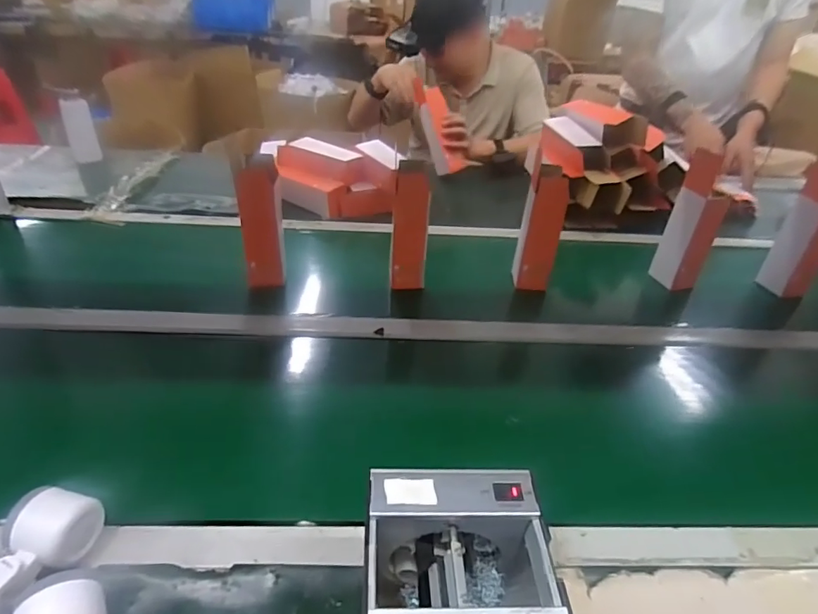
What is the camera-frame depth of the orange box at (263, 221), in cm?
80.9
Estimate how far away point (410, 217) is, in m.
0.80
